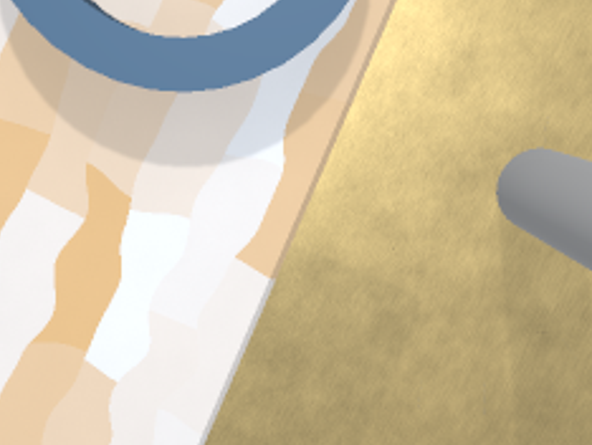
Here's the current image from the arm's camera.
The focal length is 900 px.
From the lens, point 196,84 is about 23.6 centimetres away.
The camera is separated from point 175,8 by 25.6 centimetres.
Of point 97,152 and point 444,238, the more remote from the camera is point 444,238.
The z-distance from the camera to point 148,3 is 25.5 centimetres.
